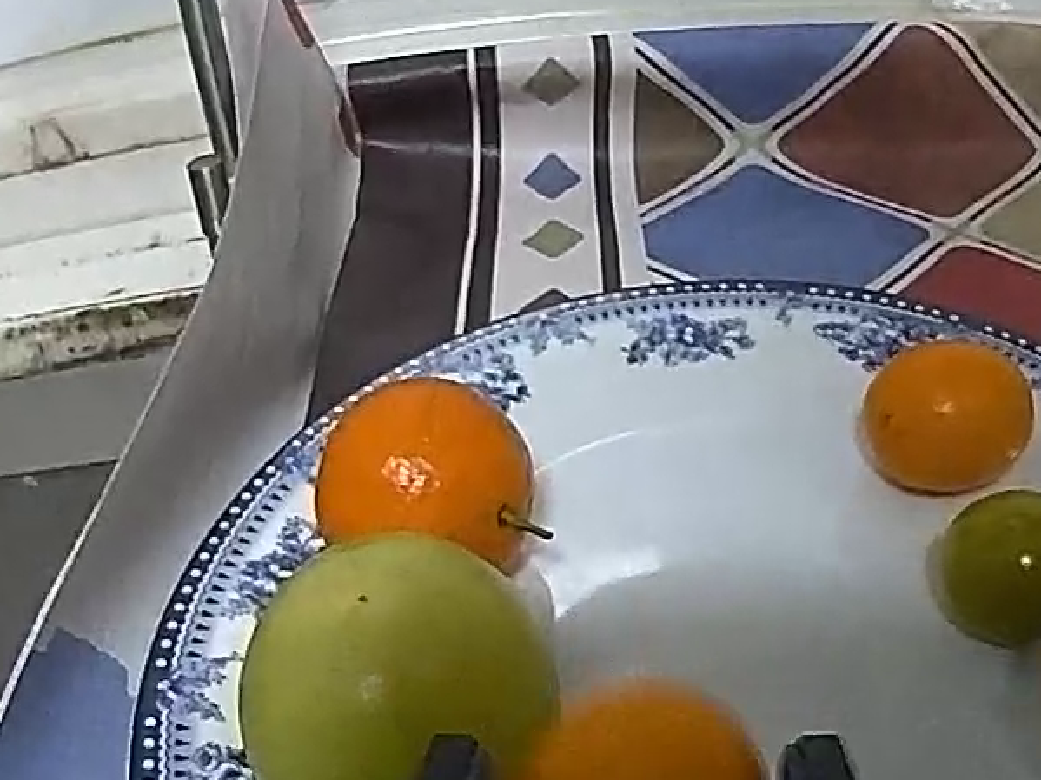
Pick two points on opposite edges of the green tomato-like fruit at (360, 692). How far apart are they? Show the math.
Physical size: about 4.6 cm
Edges: (249, 759), (519, 597)
Size in pixels = sqrt((519 - 249)^2 + (759 - 597)^2) = 315 px
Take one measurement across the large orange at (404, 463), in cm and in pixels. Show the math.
Physical size: about 3.8 cm
Edges: (324, 451), (532, 482)
Size in pixels = sqrt((532 - 324)^2 + (482 - 451)^2) = 210 px
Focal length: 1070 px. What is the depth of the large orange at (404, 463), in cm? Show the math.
Depth = focal length * physical size / size in pixels = 1070 * 3.8 / 210 = 19.4 cm
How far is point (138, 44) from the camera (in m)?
0.31
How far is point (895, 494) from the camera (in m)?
0.22
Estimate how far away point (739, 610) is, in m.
0.20
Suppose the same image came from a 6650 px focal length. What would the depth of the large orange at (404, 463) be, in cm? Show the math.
Depth = focal length * physical size / size in pixels = 6650 * 3.8 / 210 = 120.3 cm
